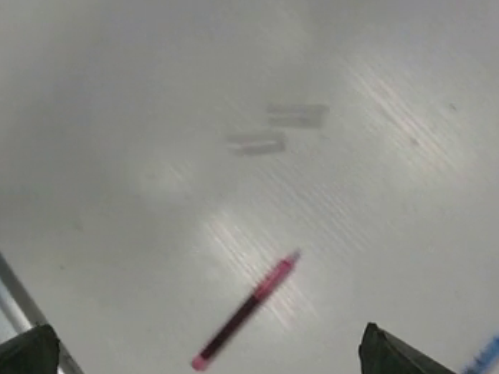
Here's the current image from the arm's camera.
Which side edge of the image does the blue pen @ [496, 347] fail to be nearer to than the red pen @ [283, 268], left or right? left
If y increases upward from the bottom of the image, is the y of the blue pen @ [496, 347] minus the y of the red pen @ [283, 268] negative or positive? negative
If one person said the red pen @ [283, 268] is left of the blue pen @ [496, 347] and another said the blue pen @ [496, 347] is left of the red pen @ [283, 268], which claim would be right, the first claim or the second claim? the first claim
